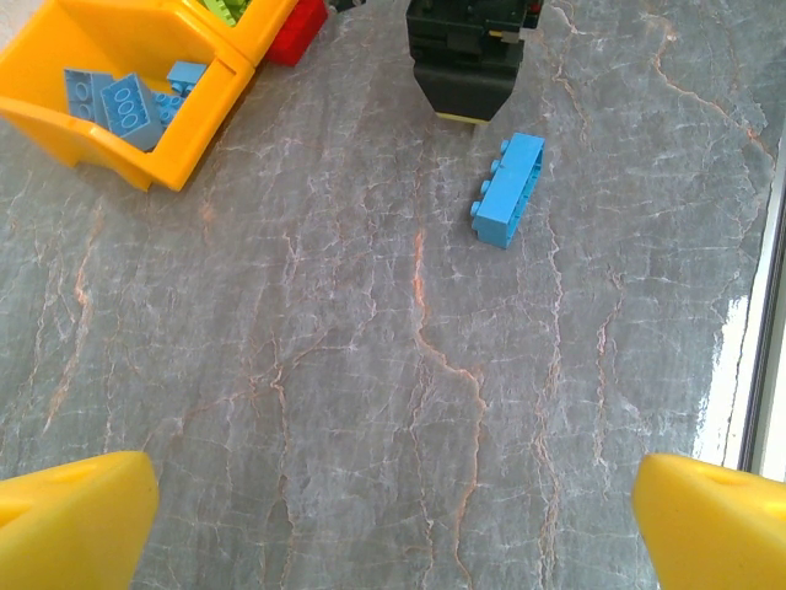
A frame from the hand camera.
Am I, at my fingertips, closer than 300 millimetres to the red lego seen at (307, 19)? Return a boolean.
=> False
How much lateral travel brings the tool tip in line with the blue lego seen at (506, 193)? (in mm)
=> right by 66
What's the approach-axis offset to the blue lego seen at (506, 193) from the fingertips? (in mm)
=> 213
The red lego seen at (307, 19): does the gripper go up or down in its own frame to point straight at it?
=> up
